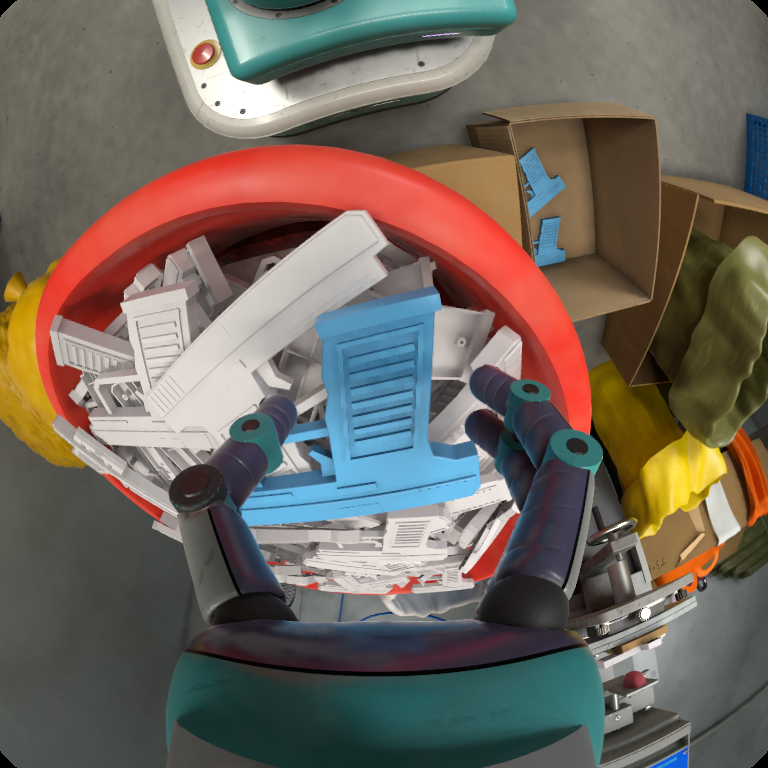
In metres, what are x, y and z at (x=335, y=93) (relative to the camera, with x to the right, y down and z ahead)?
(-0.061, -0.363, 0.281)

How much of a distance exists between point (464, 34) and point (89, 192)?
2.985ft

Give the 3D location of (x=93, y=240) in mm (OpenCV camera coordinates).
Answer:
(-162, -80, 113)

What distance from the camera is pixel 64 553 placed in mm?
775

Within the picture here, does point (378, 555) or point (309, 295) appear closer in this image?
point (309, 295)

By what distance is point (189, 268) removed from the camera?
18.0 cm

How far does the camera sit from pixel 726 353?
35.9 cm

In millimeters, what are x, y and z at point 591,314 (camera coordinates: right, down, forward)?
(402, -135, 521)

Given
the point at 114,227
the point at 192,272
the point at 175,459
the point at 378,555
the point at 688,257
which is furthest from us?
the point at 688,257

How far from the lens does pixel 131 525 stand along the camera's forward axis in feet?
4.066

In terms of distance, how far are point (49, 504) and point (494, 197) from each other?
6.053ft

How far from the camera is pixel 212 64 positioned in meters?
0.222

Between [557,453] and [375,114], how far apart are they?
26.52 inches

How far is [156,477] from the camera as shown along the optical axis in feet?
0.892

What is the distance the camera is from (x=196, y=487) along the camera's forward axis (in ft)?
0.233

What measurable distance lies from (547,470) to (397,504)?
0.123 meters

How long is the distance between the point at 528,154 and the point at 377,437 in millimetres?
678

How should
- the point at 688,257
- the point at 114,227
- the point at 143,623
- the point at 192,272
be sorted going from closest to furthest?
the point at 114,227 < the point at 192,272 < the point at 688,257 < the point at 143,623

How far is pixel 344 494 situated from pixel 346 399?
0.210 feet

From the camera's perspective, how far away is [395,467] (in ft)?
0.528

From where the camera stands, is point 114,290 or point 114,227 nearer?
point 114,227

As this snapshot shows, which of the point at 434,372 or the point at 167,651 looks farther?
the point at 167,651

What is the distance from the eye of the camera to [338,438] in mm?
151
